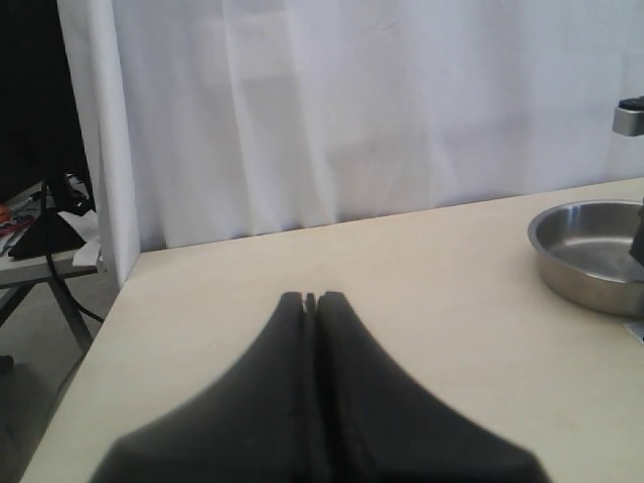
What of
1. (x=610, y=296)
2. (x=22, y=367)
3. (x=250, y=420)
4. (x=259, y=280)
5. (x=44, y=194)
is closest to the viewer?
(x=250, y=420)

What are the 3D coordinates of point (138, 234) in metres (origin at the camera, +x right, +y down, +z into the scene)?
(-0.254, 0.022, 0.695)

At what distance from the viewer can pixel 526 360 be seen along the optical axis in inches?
15.89

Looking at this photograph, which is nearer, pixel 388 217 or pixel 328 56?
pixel 328 56

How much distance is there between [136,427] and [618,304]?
0.408 m

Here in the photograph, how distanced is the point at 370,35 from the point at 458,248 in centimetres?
27.9

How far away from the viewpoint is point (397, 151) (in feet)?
2.208

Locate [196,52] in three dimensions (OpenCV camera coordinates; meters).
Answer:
(-0.151, -0.203, 0.608)

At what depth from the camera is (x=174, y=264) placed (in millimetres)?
666

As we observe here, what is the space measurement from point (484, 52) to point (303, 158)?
10.44 inches

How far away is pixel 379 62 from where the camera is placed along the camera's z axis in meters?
0.623

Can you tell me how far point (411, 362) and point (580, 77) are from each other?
17.92 inches

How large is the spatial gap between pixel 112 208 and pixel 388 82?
39.1cm

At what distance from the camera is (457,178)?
0.696m

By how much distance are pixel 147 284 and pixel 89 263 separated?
6.48 inches

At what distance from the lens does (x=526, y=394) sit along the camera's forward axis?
1.218 feet

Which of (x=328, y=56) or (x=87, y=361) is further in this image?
(x=328, y=56)

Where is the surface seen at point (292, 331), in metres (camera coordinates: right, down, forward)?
(-0.005, 0.022, 0.095)

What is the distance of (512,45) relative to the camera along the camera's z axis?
625 mm

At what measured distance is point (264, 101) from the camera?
632 mm

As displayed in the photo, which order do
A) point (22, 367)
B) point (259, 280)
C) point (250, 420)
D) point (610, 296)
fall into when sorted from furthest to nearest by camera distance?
point (22, 367) → point (259, 280) → point (610, 296) → point (250, 420)

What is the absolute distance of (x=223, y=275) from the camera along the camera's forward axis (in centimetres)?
61.7
